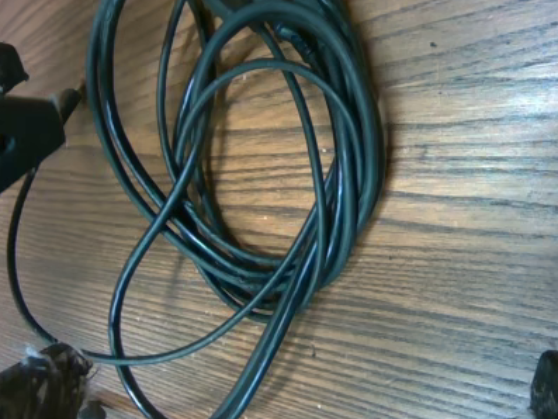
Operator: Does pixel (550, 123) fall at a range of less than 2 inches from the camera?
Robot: no
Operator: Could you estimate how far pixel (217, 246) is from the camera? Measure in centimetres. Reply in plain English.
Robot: The estimated depth of pixel (217, 246) from the camera is 19.2 centimetres.
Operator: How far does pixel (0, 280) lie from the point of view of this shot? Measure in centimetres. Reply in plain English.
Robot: The camera is separated from pixel (0, 280) by 34.0 centimetres.
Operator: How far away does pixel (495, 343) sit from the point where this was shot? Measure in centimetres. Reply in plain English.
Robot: In this image, the depth of pixel (495, 343) is roughly 13.4 centimetres.
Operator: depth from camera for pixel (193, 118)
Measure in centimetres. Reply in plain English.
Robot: From the viewpoint of this photo, pixel (193, 118) is 18.2 centimetres away.
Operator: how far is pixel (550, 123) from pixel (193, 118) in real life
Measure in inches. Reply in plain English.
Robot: Between pixel (193, 118) and pixel (550, 123), the distance is 4.9 inches.
